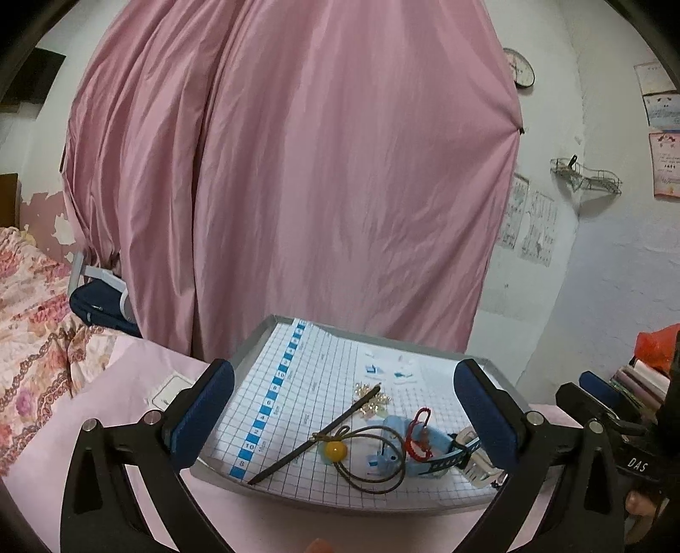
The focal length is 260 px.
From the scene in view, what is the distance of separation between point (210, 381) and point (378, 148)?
697 millimetres

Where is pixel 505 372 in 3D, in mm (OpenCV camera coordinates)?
(730, 383, 955)

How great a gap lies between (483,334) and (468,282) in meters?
0.285

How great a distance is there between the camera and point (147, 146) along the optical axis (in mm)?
463

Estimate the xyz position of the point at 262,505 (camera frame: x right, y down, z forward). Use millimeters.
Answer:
(-54, 150, 126)

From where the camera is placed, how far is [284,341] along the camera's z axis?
303mm

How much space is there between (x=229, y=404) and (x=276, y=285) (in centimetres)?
59.0

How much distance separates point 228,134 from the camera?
55.9cm

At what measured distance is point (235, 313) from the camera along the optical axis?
76.7 centimetres

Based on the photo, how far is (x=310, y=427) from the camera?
211 millimetres

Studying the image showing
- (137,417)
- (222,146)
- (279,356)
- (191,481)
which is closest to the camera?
(191,481)

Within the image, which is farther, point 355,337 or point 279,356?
point 355,337

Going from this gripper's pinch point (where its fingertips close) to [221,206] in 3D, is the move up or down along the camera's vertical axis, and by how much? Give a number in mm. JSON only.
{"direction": "up", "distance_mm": 248}

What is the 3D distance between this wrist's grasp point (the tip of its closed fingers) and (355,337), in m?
0.229

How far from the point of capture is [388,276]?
2.407 feet

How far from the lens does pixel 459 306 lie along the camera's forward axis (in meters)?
0.778

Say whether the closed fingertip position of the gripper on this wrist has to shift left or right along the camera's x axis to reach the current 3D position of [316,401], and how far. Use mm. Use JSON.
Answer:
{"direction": "left", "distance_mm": 25}

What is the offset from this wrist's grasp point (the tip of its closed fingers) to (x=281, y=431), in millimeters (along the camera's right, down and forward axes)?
(-52, 90, 68)

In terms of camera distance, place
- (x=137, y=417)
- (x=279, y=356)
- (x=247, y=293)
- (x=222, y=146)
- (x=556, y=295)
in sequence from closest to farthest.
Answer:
1. (x=137, y=417)
2. (x=279, y=356)
3. (x=222, y=146)
4. (x=247, y=293)
5. (x=556, y=295)

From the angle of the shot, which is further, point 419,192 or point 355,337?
point 419,192

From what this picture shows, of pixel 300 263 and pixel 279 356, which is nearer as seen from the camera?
pixel 279 356

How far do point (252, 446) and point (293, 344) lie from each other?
145 millimetres

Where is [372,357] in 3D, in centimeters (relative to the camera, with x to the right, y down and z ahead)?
(4.3, 9.7, 35.1)

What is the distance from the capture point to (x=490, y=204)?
27.05 inches

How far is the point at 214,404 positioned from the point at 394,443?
137mm

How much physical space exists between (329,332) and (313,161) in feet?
1.731

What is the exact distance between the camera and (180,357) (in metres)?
0.242
